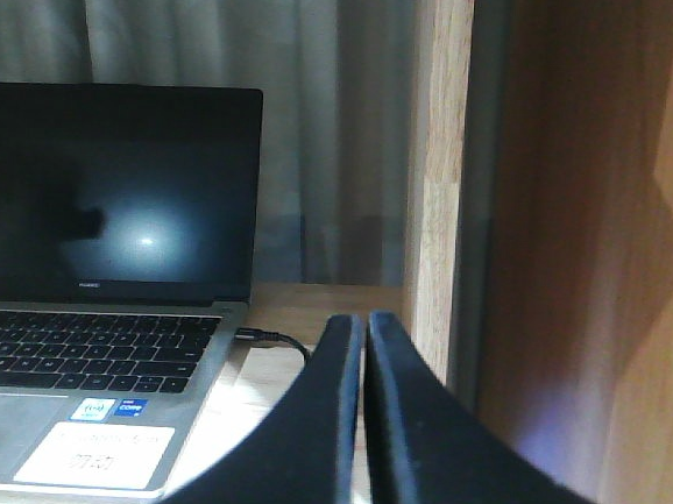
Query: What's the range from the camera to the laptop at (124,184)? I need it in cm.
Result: Approx. 57.6 cm.
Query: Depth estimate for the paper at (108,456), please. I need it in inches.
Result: Approx. 14.4 in.
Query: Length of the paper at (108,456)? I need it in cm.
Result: Approx. 7.9 cm.
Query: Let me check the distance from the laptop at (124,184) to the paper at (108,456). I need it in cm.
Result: Approx. 28.7 cm.
